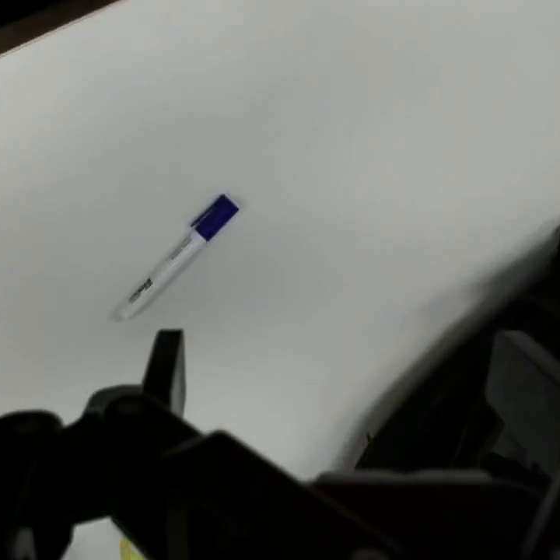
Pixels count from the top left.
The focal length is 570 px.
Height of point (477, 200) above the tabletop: 0 mm.
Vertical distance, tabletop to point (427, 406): 63 mm.
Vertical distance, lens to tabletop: 463 mm.
